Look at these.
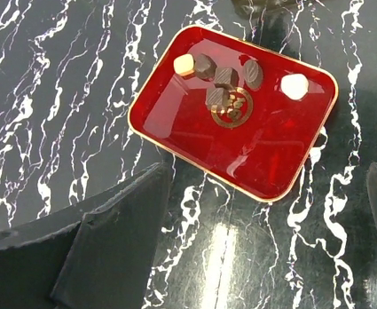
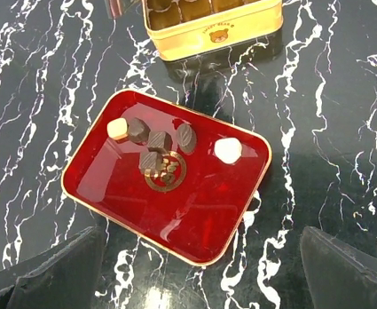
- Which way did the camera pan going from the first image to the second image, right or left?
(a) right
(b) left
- (a)
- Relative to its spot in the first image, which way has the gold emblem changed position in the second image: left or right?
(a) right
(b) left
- (b)
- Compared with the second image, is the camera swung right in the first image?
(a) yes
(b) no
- (b)
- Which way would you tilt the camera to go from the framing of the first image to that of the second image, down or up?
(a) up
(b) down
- (a)
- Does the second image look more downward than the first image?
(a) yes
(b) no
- (b)
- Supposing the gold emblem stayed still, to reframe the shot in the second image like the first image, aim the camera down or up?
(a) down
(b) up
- (a)
